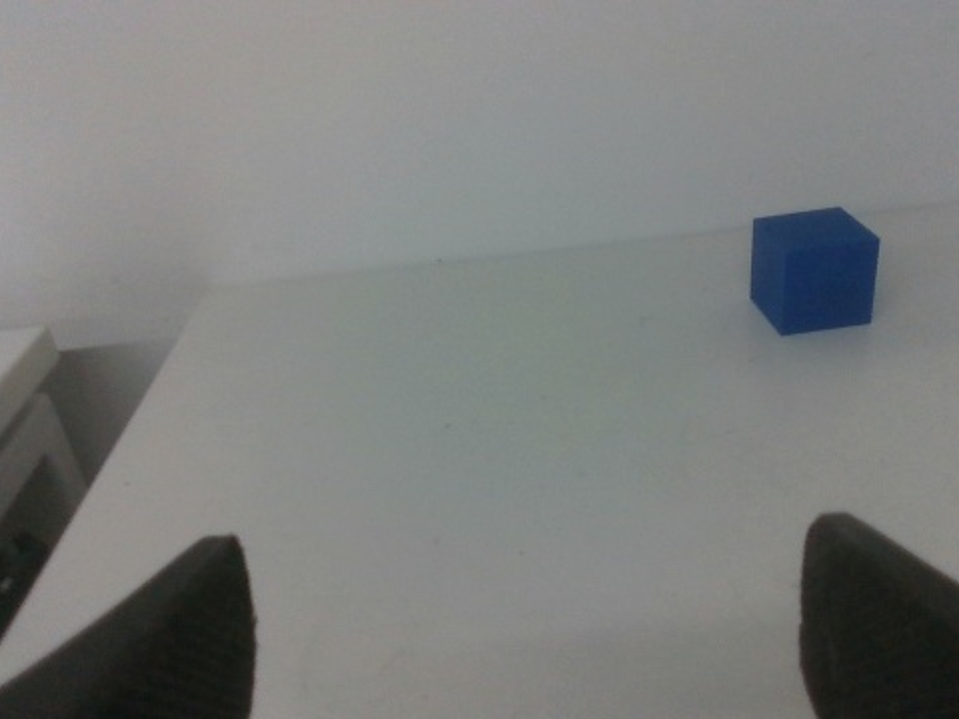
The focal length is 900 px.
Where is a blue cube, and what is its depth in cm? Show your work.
Location: (814, 262)
Edges: (752, 271), (876, 271)
Size in the image = 876 − 752 = 124 px
True size ≈ 6.9 cm
Depth = focal length × true size / size in the image = 900 × 6.9 / 124 = 50.1 cm
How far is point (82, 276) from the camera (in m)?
0.654
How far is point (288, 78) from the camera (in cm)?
58.6
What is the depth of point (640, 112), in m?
0.603
